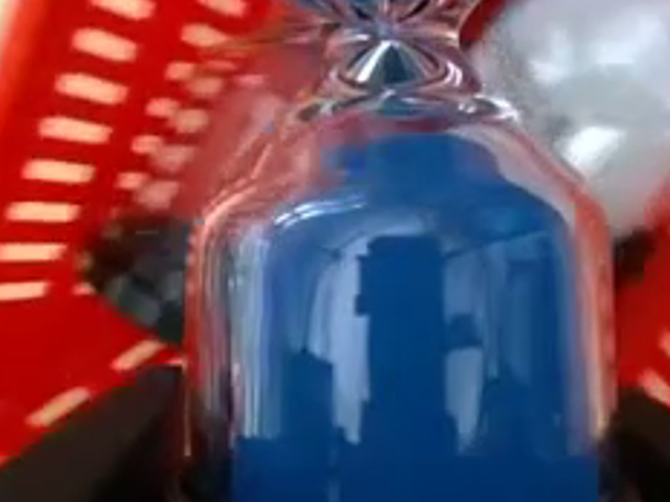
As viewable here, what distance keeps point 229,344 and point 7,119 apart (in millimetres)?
68

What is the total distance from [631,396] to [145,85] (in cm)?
8.6

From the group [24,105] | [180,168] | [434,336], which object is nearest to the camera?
[434,336]

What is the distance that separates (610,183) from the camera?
5.25 inches

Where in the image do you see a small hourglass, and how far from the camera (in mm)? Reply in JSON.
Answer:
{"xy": [394, 151], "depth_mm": 79}

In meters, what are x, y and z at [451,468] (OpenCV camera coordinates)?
(0.009, 0.017, 0.072)

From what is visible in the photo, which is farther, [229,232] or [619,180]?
[619,180]

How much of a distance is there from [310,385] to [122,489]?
0.02m

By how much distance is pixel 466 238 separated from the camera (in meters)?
0.07

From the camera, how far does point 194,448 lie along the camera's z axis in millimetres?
84

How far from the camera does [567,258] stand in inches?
3.08

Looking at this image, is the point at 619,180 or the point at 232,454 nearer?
the point at 232,454

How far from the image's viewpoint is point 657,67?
0.424 feet

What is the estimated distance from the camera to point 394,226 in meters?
0.07

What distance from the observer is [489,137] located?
0.267 feet

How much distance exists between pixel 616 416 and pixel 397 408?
0.03 meters

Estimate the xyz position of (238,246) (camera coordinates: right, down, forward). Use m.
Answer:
(-0.008, 0.000, 0.080)

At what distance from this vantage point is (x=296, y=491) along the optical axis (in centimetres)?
7.3
